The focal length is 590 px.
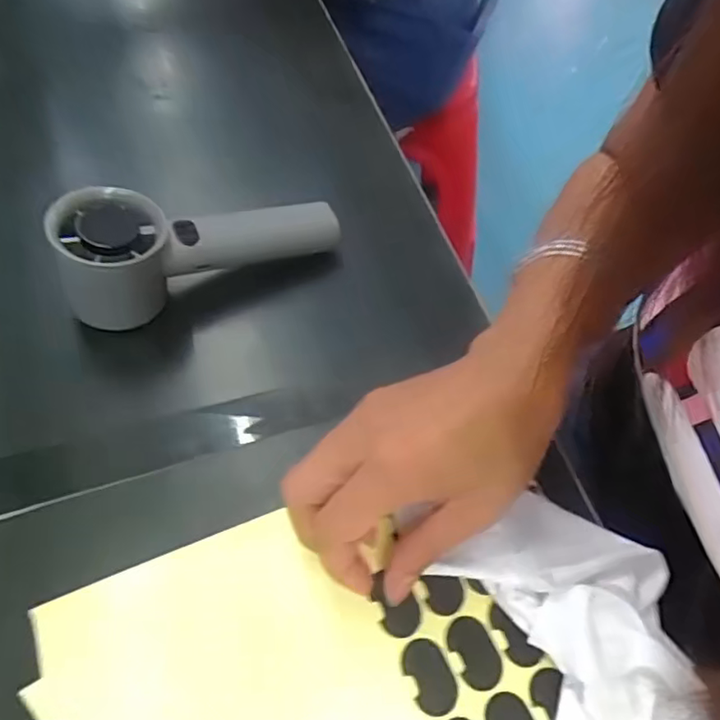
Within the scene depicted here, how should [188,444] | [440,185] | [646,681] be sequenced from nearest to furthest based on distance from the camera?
[646,681] < [188,444] < [440,185]

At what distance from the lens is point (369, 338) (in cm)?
36.7

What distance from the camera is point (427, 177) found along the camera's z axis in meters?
0.999

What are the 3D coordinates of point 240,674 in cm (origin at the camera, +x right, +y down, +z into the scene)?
(-4.9, 13.0, 24.5)

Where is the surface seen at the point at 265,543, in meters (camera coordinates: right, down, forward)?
(-0.044, 0.084, 0.272)

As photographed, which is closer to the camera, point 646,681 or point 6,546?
point 646,681

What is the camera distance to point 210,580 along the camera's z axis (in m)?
0.261

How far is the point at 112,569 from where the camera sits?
26.1cm

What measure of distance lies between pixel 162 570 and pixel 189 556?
13mm

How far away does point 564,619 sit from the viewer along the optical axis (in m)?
0.243

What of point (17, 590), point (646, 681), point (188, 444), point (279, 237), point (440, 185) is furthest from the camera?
point (440, 185)

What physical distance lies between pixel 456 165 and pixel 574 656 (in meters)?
0.891

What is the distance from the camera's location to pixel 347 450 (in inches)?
9.69

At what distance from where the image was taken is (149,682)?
0.240 meters

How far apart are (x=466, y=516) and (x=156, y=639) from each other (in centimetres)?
14.0

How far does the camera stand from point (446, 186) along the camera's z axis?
1.035m

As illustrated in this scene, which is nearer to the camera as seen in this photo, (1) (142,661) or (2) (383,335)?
(1) (142,661)

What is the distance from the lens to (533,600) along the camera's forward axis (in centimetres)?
25.0

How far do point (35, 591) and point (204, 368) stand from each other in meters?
0.145

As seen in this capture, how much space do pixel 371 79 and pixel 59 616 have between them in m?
0.732

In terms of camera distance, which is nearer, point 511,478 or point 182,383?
point 511,478

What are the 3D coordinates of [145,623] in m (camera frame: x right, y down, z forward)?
(-0.091, 0.112, 0.251)

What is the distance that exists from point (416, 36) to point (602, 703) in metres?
0.743
